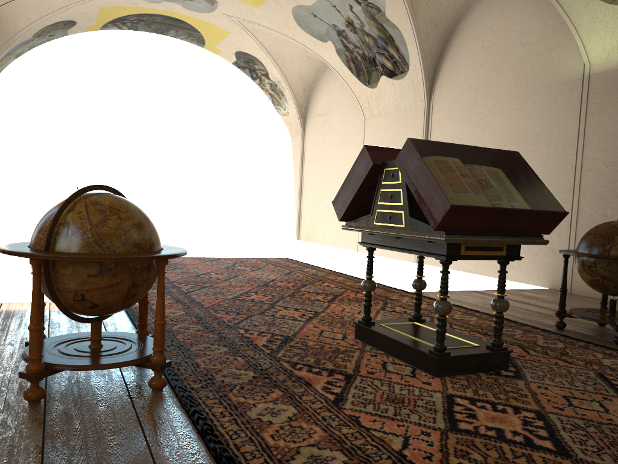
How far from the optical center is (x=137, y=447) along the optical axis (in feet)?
9.59

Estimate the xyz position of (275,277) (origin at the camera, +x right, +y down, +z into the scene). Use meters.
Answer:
(-0.62, 0.64, 9.94)

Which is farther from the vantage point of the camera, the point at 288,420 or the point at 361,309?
the point at 361,309

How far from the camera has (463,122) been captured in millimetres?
12918

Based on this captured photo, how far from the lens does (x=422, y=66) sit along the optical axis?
13.6 m

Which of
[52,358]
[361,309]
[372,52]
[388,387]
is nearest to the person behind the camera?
[52,358]

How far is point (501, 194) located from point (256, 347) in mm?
2546

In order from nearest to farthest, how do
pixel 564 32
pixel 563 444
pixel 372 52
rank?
1. pixel 563 444
2. pixel 564 32
3. pixel 372 52

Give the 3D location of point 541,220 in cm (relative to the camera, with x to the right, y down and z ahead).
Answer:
(191, -19, 441)

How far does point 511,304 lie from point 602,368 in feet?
11.7

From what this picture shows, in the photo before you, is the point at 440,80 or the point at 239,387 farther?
the point at 440,80

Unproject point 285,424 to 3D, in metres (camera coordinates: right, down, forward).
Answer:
(-0.15, 1.11, 3.29)

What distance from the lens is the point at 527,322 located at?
22.9 ft

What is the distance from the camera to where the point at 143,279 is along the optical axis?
3.78 m

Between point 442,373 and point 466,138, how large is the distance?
952 cm

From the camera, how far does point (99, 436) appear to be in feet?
9.96

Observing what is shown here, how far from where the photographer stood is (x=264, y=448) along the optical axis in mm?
2941

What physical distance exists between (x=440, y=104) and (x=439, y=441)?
38.8ft

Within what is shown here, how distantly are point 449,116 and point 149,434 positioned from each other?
11961 millimetres

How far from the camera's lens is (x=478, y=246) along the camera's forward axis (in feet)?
14.5

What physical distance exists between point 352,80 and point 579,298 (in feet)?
32.3

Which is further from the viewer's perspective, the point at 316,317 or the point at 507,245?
the point at 316,317

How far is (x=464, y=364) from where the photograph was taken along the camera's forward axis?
448 cm
